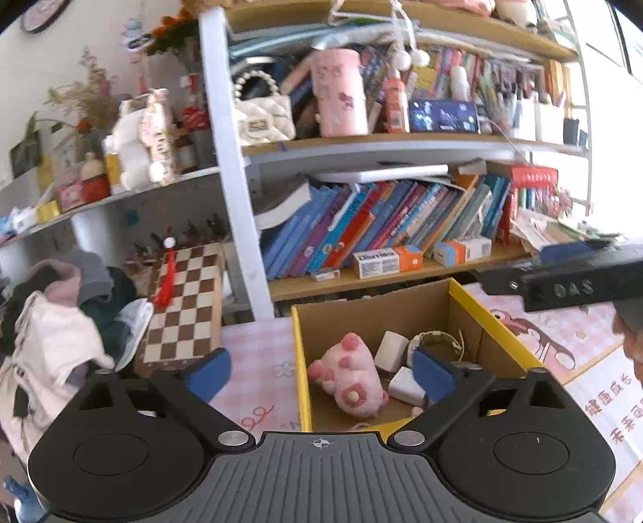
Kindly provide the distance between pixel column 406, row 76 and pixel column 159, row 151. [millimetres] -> 509
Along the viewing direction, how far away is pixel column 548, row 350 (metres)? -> 0.387
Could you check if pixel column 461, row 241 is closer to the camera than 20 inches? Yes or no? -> No
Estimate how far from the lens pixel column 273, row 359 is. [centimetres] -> 48.1
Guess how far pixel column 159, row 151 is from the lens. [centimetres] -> 42.5
